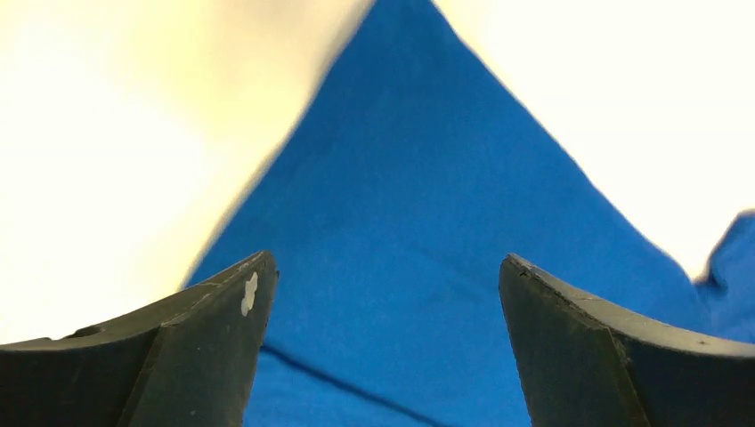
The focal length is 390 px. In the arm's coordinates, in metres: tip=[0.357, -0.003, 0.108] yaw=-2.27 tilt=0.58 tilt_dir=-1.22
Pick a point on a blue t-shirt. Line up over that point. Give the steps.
Blue t-shirt: pixel (401, 177)
Going straight down, the gripper lands at: (336, 193)
Offset right in the picture ≈ 0.040 m
Offset up in the picture ≈ 0.006 m
Picture right, in the arm's axes = (cos(yaw), sin(yaw)) = (cos(-2.27), sin(-2.27)) = (-0.644, -0.765)
Picture up, in the arm's axes = (-sin(yaw), cos(yaw)) = (0.765, -0.644)
Move = offset right × picture right + offset up × picture up = 0.040 × (-0.644, -0.765) + 0.006 × (0.765, -0.644) = (-0.021, -0.034) m
Goal = tip + move = (0.357, -0.003) + (-0.021, -0.034) = (0.336, -0.037) m
Length of the move = √((-0.021)² + (-0.034)²) = 0.040 m
Already lined up (within 0.02 m)? 0.040 ≥ 0.02, so no
